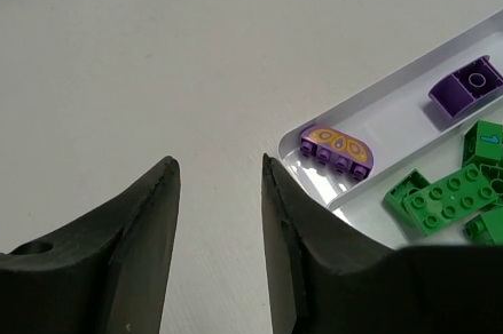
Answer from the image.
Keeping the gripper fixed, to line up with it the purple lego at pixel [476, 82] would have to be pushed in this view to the left.
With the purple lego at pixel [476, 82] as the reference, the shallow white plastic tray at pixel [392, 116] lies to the left in the picture.
